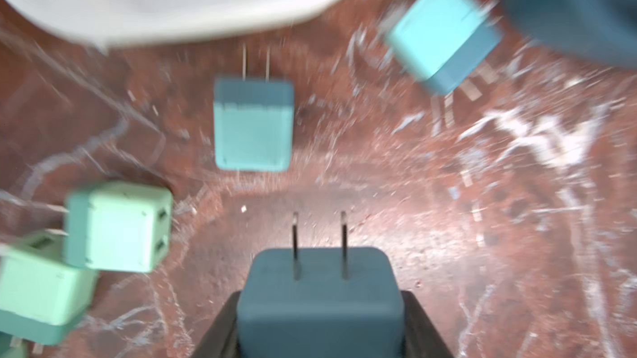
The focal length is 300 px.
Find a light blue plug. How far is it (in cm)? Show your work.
Position in the image: (319, 316)
Endpoints: (236, 318), (404, 318)
Size in the image = 404 - 236 = 168 px
Actual size ~ 4.0 cm
Distance = focal length * actual size / size in the image = 300 * 4.0 / 168 = 7.1 cm
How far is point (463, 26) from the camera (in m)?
0.16
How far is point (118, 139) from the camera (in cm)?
18.3
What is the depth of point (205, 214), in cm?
19.0
